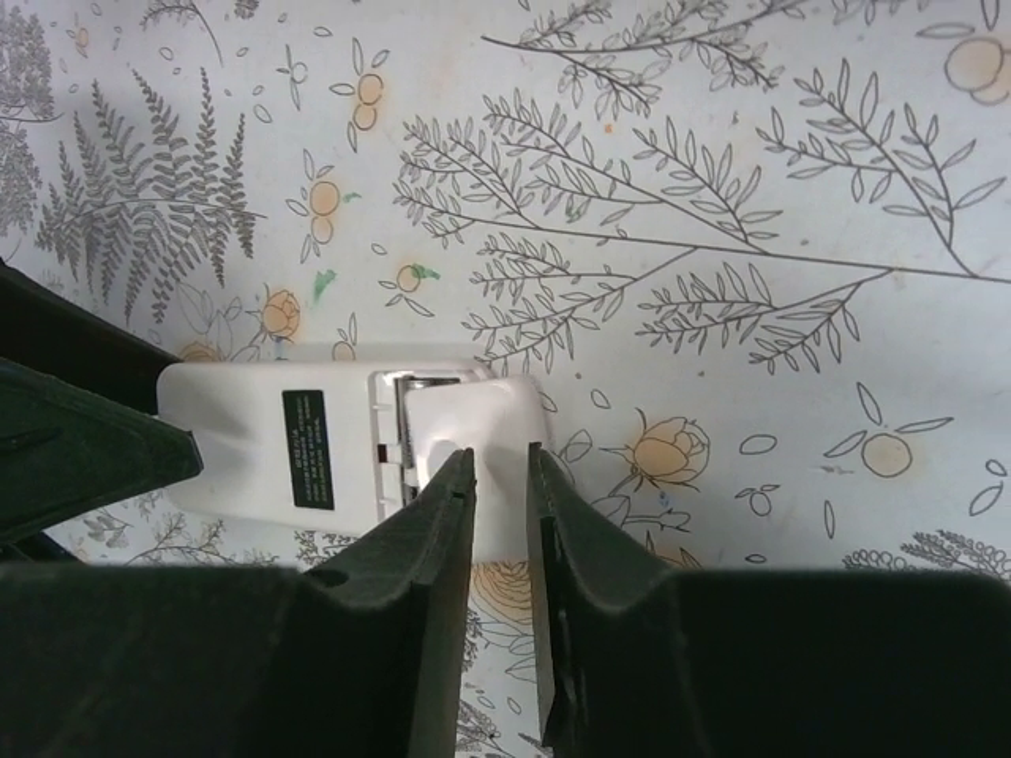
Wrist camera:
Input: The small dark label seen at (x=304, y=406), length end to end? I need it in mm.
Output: 37 mm
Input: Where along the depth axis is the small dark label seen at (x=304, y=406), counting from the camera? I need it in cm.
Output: 18.8 cm
